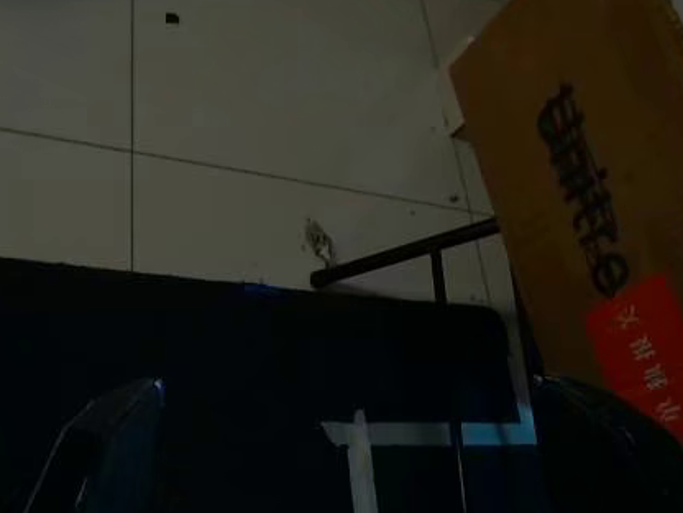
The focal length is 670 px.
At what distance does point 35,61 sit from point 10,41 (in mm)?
40

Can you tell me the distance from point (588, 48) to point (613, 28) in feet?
0.07

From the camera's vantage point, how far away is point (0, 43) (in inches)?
34.26

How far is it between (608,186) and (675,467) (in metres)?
0.41

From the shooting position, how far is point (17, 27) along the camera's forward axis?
2.924 ft

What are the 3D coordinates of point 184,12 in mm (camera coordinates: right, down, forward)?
(-243, -373, 1030)

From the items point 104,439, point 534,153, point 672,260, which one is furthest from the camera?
point 534,153

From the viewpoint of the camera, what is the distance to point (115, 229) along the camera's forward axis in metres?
0.84

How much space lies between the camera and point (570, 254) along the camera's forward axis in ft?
1.59

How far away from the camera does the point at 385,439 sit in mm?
869

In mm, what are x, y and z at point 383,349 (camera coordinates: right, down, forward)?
(58, 134, 936)

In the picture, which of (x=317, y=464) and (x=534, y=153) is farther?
(x=317, y=464)

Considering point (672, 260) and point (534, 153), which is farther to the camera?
point (534, 153)

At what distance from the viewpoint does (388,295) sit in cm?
99.1

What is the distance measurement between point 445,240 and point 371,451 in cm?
28.8

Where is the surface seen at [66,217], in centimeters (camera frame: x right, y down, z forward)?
(-34.7, -4.8, 81.3)

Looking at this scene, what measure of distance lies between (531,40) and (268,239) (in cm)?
50.2

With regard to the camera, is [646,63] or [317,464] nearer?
[646,63]

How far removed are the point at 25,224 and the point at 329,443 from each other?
1.527ft

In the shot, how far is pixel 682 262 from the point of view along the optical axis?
41.2cm

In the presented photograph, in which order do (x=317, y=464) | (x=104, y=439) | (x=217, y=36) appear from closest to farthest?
(x=104, y=439), (x=317, y=464), (x=217, y=36)

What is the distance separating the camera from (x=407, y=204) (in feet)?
3.54

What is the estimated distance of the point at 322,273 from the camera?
3.010 ft
